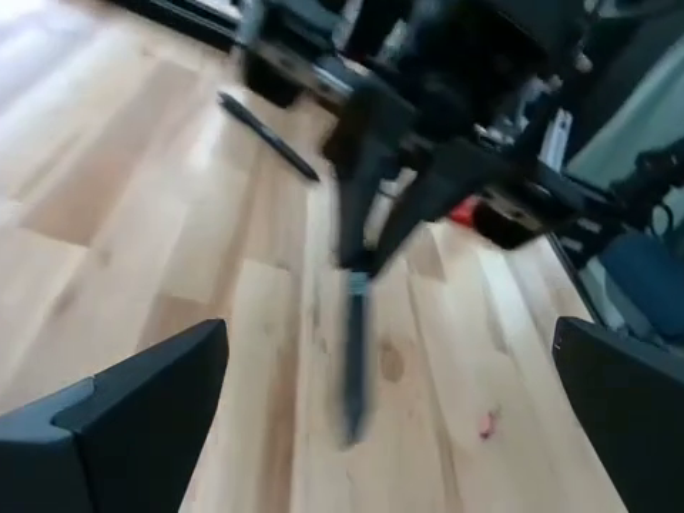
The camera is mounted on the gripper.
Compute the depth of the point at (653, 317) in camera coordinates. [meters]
The camera is 1.583 meters from the point at (653, 317).
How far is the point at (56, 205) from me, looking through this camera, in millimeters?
Looks like 288 millimeters.
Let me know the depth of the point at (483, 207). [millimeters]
237 millimeters.
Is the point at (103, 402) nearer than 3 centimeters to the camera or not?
Nope.
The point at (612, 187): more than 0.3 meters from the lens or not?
Yep.
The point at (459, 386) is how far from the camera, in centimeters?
31.7 centimeters from the camera.
